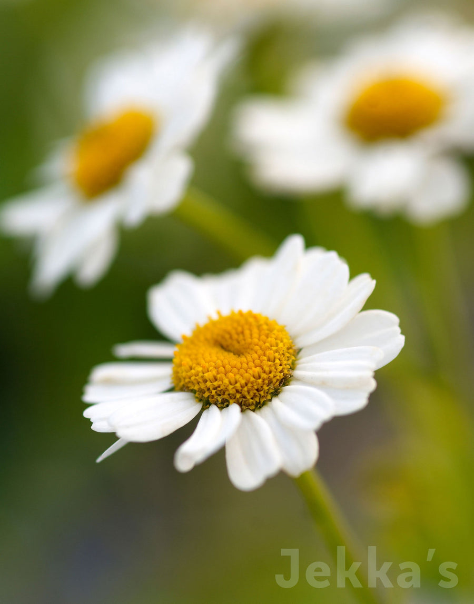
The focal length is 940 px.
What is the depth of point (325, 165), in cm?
13.6
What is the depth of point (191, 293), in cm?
10.4
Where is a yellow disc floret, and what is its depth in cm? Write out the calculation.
Pixel: (234, 361)
Edge pixels: (173, 372), (295, 350)
Size in the image = √((295 − 173)² + (372 − 350)²) = 124 px
Actual size ≈ 1.2 cm
Depth = focal length × actual size ÷ size in the image = 940 × 1.2 ÷ 124 = 9.1 cm
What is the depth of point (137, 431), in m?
0.084
